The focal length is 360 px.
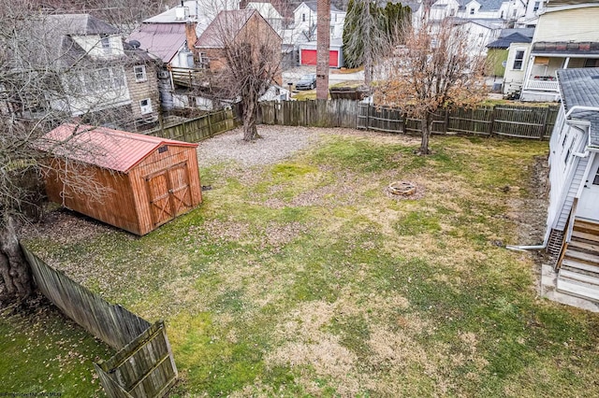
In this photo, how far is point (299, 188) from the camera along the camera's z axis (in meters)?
15.1

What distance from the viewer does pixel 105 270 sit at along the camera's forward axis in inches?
400

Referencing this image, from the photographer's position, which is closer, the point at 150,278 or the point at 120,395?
the point at 120,395

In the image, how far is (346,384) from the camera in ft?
22.2

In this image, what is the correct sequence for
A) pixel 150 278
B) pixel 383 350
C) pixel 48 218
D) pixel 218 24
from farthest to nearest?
pixel 218 24 > pixel 48 218 > pixel 150 278 > pixel 383 350

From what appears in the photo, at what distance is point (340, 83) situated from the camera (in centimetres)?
3756

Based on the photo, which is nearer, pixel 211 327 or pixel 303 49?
pixel 211 327

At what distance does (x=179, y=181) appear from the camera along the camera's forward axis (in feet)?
41.2

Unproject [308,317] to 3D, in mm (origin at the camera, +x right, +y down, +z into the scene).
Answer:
(208, 2764, 8406)

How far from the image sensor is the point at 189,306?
876 centimetres

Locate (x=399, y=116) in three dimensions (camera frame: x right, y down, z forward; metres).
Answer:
(5.96, -4.95, 21.52)

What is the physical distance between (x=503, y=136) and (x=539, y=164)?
3.99m

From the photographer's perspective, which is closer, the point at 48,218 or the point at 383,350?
the point at 383,350

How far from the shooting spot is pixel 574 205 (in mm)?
9469

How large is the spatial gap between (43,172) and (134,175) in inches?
204

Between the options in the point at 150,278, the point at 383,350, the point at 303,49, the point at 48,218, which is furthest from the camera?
the point at 303,49

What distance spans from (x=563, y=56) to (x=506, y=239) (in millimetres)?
20736

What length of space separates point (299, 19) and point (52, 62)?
54342 millimetres

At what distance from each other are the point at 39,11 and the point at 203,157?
394 inches

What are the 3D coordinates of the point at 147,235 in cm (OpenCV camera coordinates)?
(-495, 120, 1173)

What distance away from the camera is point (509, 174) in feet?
51.1

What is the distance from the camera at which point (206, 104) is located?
27.0 metres

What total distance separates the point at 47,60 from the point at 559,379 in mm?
13358
